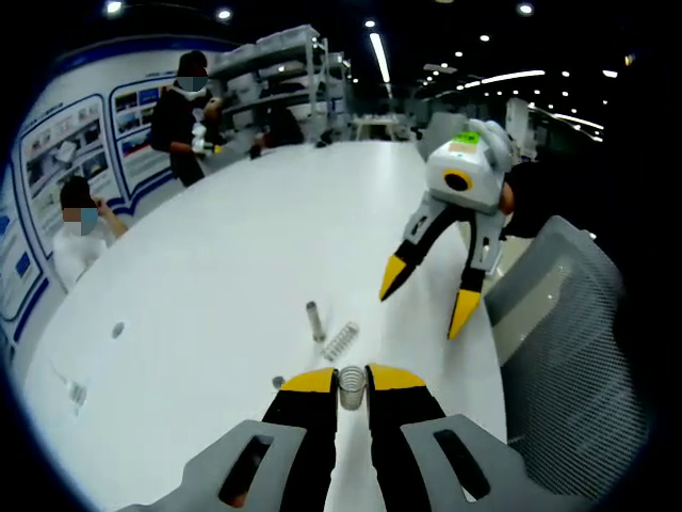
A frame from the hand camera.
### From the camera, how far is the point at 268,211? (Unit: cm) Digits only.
55.0

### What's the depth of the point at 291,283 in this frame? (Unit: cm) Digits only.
33.4

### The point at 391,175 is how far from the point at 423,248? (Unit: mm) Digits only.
583

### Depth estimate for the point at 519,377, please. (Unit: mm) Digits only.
188

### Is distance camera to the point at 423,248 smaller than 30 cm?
Yep

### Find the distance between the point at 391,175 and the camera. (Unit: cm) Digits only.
73.7

